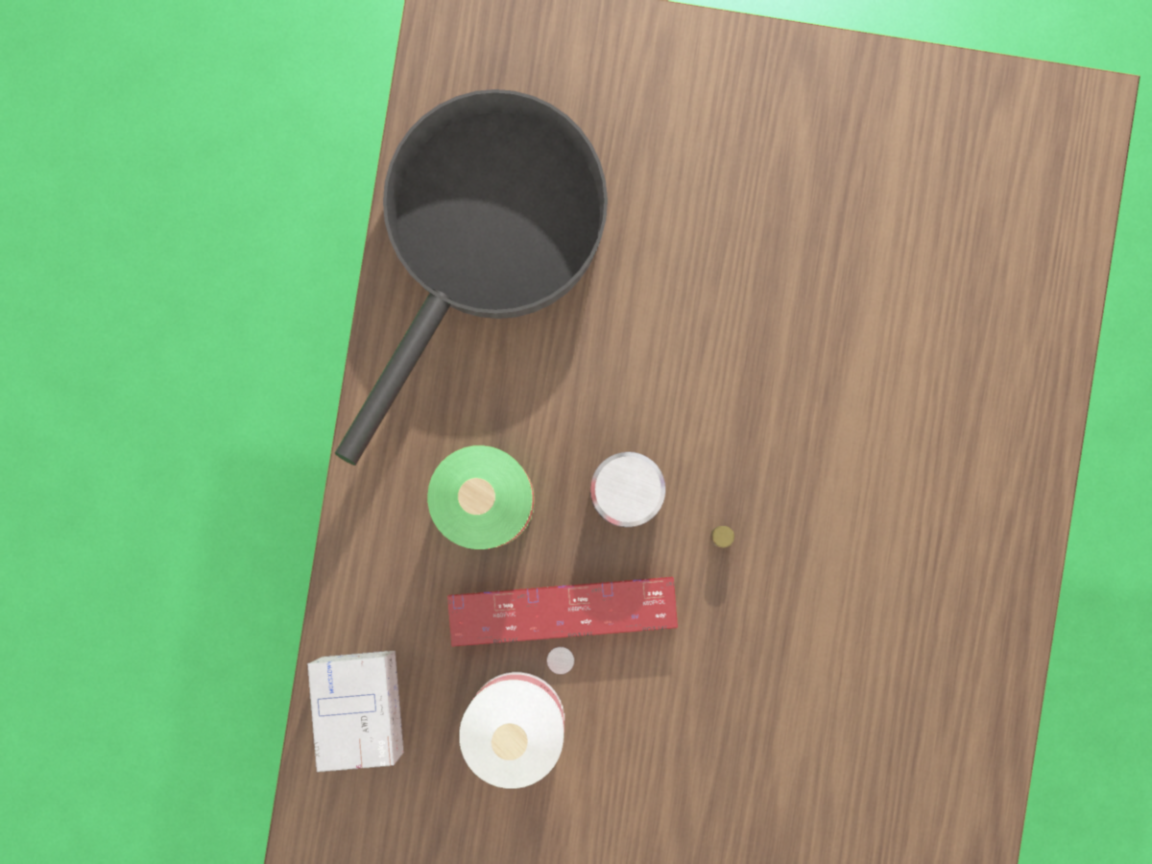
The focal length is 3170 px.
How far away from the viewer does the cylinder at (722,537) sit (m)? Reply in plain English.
That's 2.88 m.
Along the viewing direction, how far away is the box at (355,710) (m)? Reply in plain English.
That's 2.76 m.
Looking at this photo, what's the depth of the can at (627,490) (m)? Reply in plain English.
Approximately 2.81 m.
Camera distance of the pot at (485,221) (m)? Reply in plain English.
2.93 m.
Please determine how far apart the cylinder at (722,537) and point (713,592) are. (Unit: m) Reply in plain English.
About 0.07 m, straight-line.
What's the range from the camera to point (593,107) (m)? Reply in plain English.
It's 2.94 m away.
